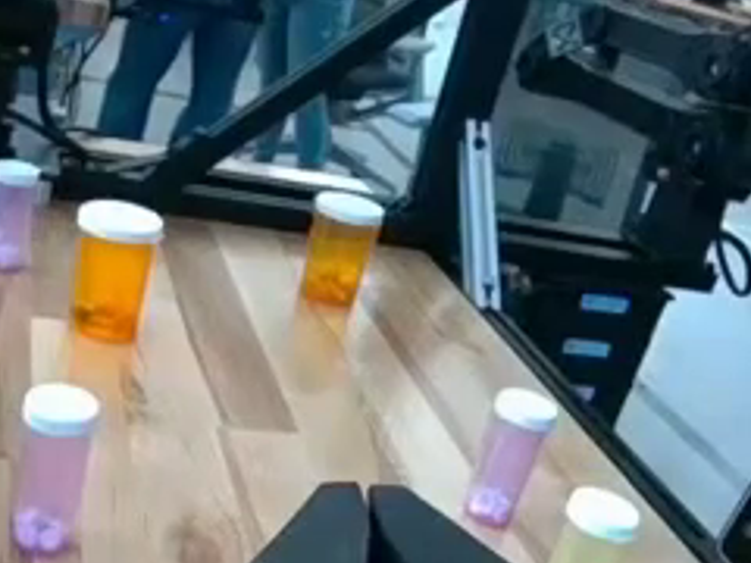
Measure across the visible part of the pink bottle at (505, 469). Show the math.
Real size ≈ 6.8 cm
Endpoints: (487, 524), (531, 393)
Size in pixels = √((531 − 487)² + (524 − 393)²) = 138 px
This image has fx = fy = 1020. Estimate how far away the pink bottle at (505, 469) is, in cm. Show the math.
Distance from the camera = focal length × real size / size in pixels = 1020 × 6.8 / 138 = 50.3 cm
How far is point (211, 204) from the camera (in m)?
0.788
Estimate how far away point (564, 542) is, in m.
0.409
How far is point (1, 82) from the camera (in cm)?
72.3
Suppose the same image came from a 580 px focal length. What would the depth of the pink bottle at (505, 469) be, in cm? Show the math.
Distance from the camera = focal length × real size / size in pixels = 580 × 6.8 / 138 = 28.6 cm
